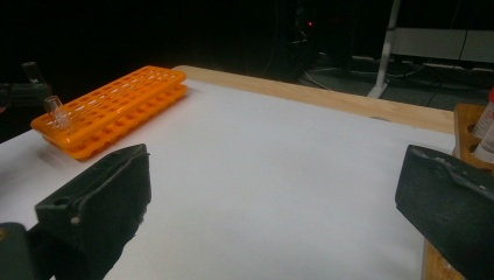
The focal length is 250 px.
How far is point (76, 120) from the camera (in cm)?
39.1
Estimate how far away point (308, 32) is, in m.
1.916
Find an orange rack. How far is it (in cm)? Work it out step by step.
Position in the image: (105, 113)
Endpoints: (52, 143), (184, 78)
Span in pixels = sqrt((184 - 52)^2 + (143 - 78)^2) = 147 px
Actual span: about 23.6 cm
Depth = focal length * actual span / span in pixels = 250 * 23.6 / 147 = 40.1 cm
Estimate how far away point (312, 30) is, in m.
1.947
